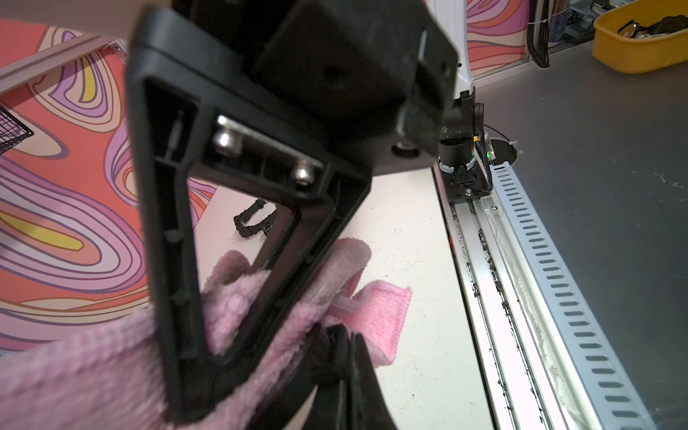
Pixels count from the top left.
Is point (136, 377) less than 14cm out from the lens? Answer in JSON. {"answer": true}
I'm wondering how far point (510, 350) is from point (512, 331). [centimeters] Answer in JSON. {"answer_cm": 2.2}
In terms of distance to the camera, which is greater: point (263, 343) or point (487, 407)? Answer in JSON. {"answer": "point (487, 407)"}
Is point (208, 294) in front of point (583, 189), as seen from the camera? Answer in JSON. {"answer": true}
Check whether the distance from the camera to point (510, 350) is below 59cm. Answer in JSON. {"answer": true}
From this vantage point, how far off is point (512, 331) (centimeters)? Answer in JSON. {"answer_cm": 29.4}
